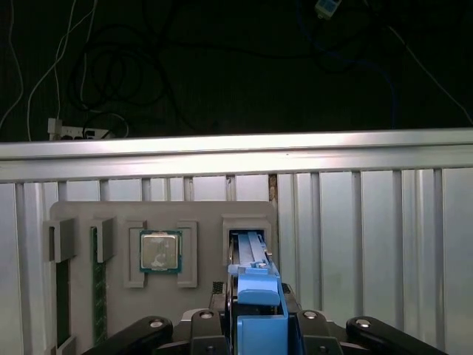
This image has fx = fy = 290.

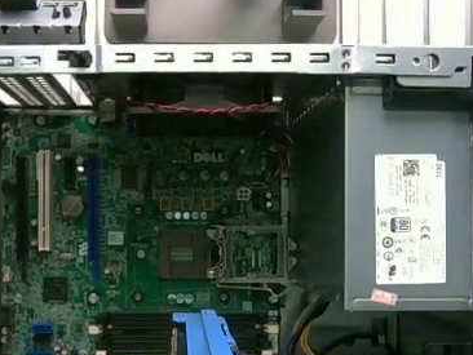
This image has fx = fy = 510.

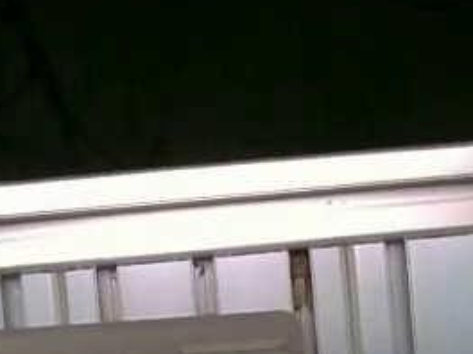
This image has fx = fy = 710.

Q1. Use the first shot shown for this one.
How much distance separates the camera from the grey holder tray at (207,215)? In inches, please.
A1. 10.6

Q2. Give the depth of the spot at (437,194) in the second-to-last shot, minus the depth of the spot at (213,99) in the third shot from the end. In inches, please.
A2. -30.6

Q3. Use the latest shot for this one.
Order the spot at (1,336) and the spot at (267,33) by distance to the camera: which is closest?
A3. spot at (1,336)

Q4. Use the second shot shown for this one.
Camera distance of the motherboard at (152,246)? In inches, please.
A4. 17.2

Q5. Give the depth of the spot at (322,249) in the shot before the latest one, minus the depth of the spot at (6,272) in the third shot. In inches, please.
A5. 2.8

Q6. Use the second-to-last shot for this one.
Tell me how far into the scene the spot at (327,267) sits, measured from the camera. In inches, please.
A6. 13.6

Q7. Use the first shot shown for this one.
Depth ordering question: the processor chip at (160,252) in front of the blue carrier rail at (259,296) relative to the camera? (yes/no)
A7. No

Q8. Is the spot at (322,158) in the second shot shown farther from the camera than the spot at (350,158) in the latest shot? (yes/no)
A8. Yes

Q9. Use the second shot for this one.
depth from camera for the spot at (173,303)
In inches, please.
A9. 17.1

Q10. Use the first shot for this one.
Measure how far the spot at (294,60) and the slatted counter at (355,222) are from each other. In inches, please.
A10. 37.8

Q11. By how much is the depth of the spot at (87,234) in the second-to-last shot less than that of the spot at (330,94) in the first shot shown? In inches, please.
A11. 26.7

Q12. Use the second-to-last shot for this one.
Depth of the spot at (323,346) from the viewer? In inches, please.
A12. 18.0

